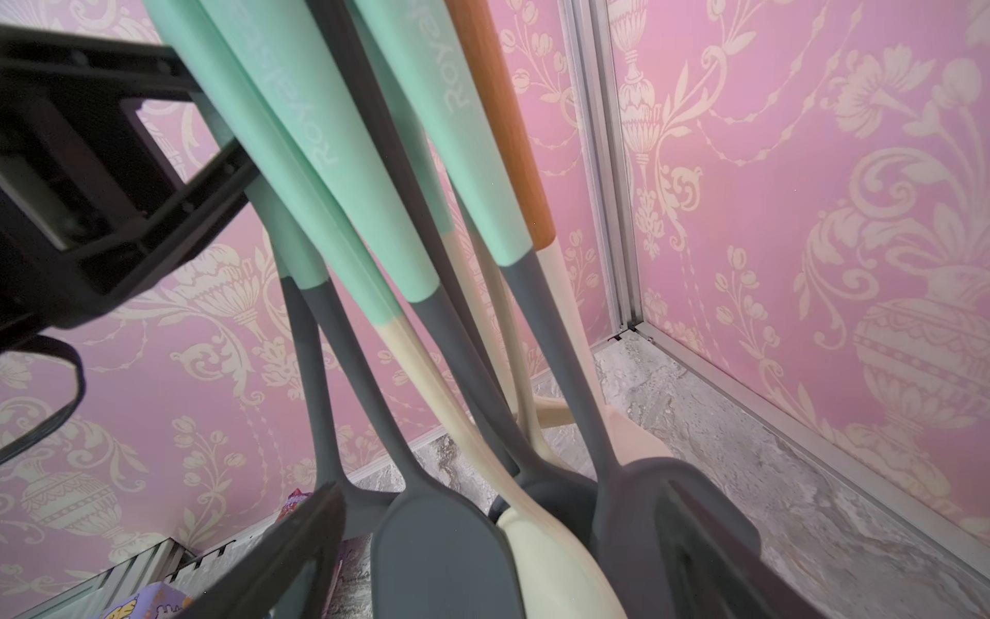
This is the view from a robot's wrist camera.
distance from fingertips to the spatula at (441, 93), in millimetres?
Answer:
~96 mm
